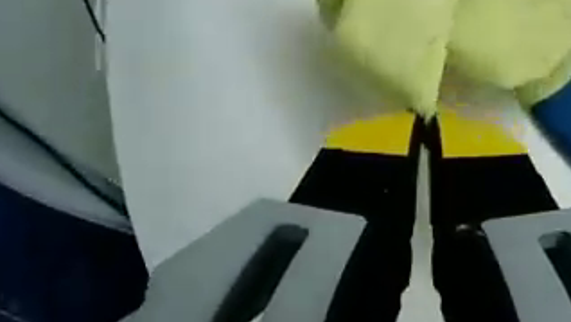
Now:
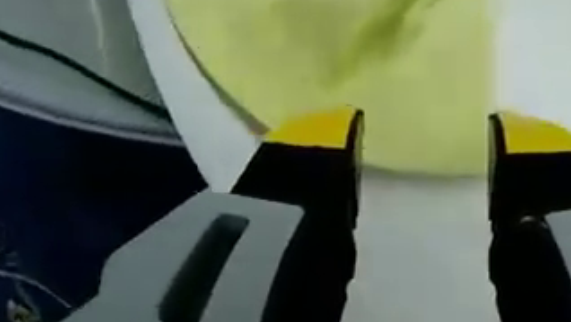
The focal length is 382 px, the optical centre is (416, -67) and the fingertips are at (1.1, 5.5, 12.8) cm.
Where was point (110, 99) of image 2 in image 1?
[74, 185]
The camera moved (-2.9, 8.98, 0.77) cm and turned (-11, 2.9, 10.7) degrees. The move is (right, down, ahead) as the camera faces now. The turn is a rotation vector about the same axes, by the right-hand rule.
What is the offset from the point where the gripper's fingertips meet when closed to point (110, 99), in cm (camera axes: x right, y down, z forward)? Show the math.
Same point in image 1: (74, 185)
Lens distortion: too large to triangulate
Estimated depth: about 15.0 cm
Right of the camera: about -17.6 cm
Down from the camera: about 9.6 cm
Offset = (right, down, depth) - fingertips = (-17.6, 9.6, 15.0) - (1.1, 5.5, 12.8) = (-18.7, 4.1, 2.2) cm
Between the fingers? no
